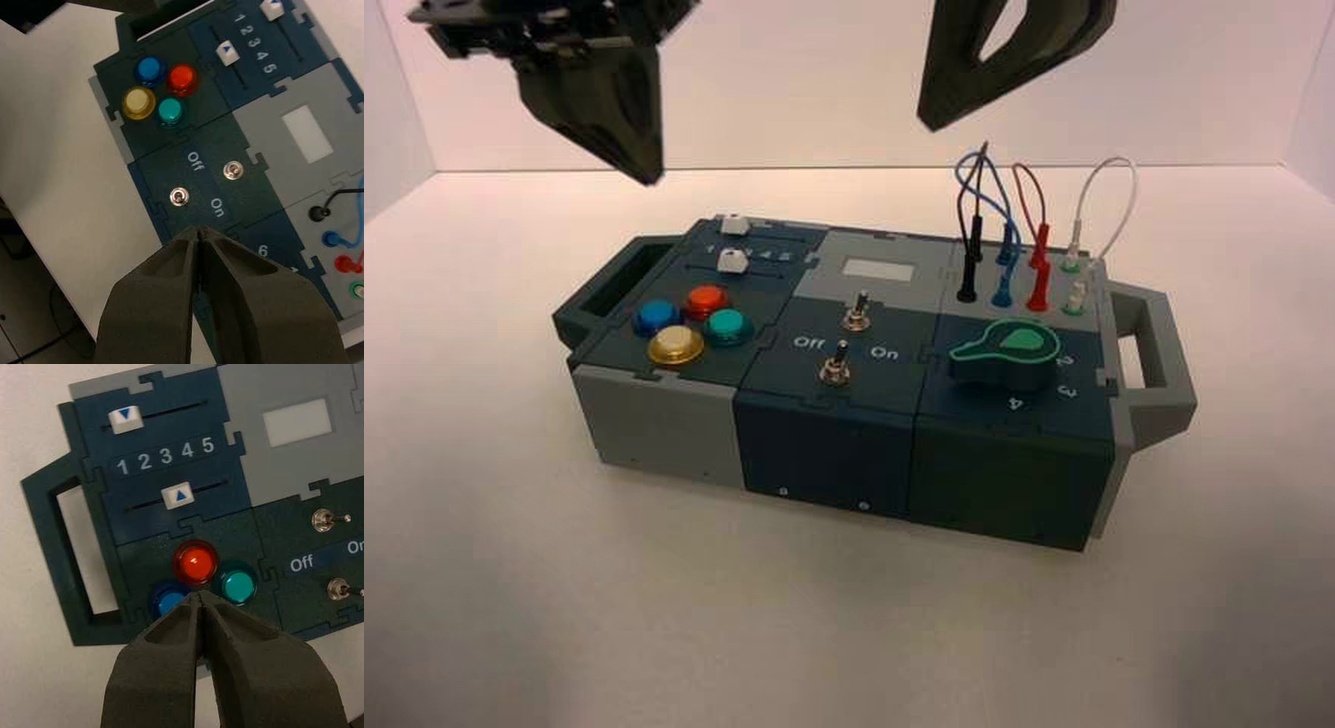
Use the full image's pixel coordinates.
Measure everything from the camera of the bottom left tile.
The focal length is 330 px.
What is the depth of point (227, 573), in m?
0.227
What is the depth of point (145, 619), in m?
0.228
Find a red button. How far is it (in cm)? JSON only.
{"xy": [196, 563], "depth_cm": 22.0}
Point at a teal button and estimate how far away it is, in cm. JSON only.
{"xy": [236, 585], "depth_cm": 22.5}
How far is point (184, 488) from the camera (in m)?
0.210
